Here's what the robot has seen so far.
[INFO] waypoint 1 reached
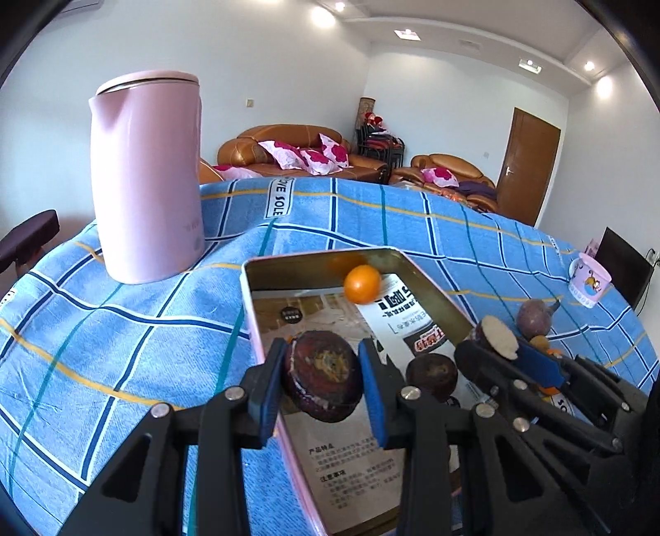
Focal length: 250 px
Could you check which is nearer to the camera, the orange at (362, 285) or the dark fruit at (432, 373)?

the dark fruit

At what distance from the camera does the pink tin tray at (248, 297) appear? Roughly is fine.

161 mm

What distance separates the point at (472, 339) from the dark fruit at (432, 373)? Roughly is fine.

48 mm

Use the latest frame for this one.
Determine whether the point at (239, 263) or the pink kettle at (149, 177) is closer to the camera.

the pink kettle at (149, 177)

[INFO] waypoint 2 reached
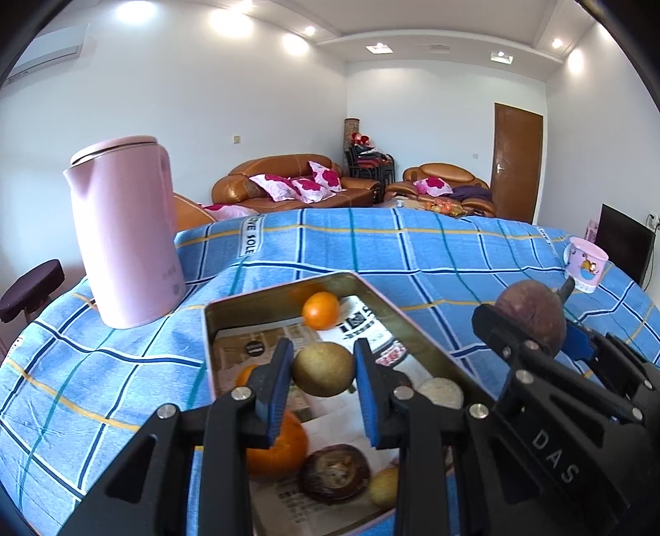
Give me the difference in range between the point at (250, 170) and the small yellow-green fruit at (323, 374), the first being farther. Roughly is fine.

2171 mm

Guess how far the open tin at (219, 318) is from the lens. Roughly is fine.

218 mm

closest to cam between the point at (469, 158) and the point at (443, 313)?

the point at (443, 313)

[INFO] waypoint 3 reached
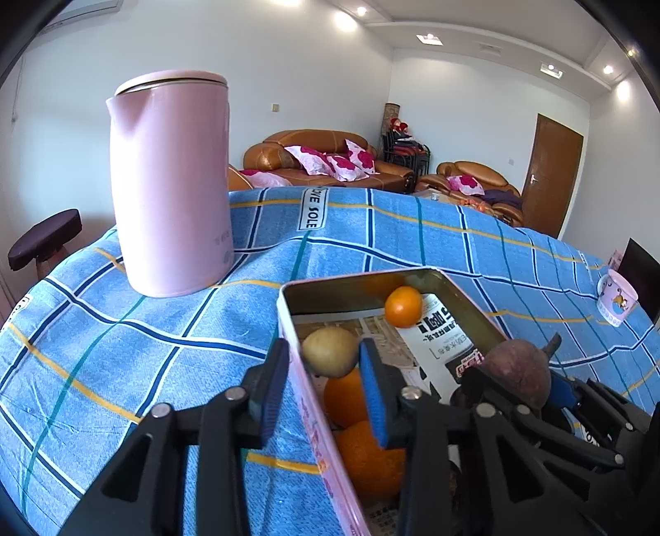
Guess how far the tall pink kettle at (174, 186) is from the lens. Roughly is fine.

180 mm

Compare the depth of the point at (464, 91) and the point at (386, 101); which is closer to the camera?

the point at (464, 91)

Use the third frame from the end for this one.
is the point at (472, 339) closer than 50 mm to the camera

nope

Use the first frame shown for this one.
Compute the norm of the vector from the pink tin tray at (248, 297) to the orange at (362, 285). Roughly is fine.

104 mm

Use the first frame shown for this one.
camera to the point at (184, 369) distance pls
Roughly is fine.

153 mm

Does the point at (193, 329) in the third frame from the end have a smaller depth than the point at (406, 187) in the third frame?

yep

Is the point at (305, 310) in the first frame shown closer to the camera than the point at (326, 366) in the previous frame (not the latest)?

nope

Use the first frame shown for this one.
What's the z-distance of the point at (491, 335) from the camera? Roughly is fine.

112 mm

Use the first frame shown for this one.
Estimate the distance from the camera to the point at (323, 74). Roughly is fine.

2574 mm

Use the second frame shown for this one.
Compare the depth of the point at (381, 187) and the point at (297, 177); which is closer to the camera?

the point at (297, 177)

